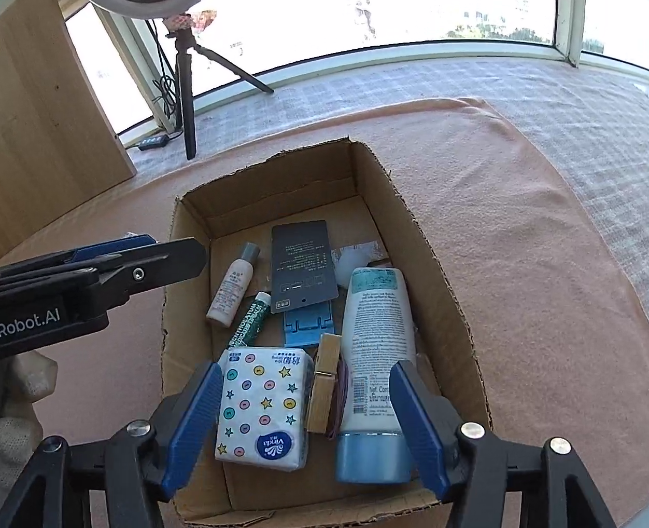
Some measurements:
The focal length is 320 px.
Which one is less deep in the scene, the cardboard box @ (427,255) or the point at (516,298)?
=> The cardboard box @ (427,255)
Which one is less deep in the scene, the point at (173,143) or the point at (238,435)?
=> The point at (238,435)
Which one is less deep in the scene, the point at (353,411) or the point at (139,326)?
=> The point at (353,411)
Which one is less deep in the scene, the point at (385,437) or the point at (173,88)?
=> The point at (385,437)
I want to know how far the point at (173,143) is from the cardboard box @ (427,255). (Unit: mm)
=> 468 mm
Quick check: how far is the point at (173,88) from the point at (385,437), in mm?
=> 547 mm
